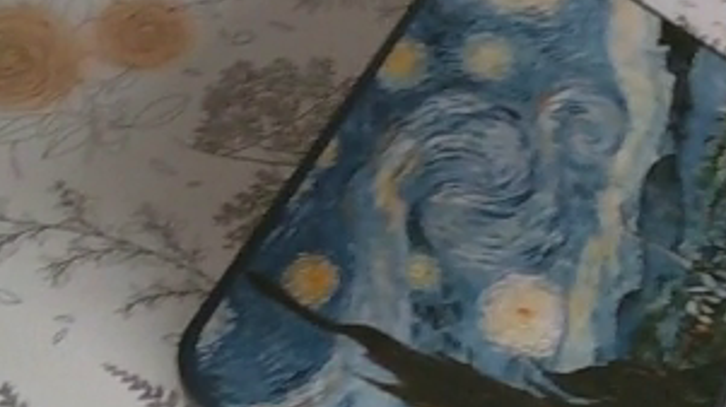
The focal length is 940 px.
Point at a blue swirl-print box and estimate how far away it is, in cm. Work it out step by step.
Position in the image: (469, 340)
Endpoints: (312, 154), (724, 405)
Apparent size = √((724 − 312)² + (405 − 154)²) = 482 px
True size ≈ 12.8 cm
Depth = focal length × true size / apparent size = 940 × 12.8 / 482 = 25.0 cm
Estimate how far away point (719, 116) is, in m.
0.286
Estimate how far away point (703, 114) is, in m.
0.284
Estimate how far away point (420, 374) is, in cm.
23.2
